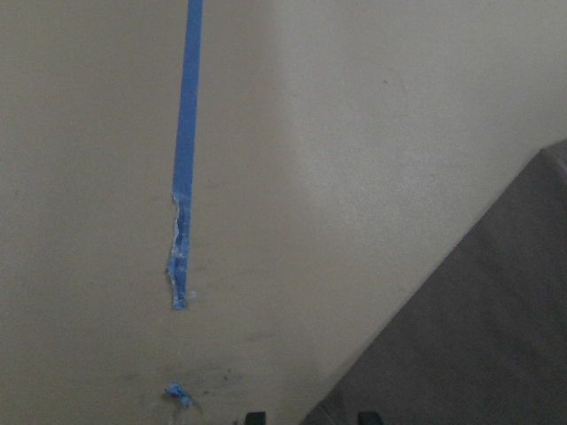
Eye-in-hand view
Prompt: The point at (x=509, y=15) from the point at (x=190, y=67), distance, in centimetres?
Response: 23.8

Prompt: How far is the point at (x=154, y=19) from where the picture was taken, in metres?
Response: 0.270

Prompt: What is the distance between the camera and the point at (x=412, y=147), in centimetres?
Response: 23.8

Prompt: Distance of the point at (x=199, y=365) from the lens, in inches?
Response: 6.8

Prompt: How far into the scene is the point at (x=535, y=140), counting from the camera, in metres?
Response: 0.248

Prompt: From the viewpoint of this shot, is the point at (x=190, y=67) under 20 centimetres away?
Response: no

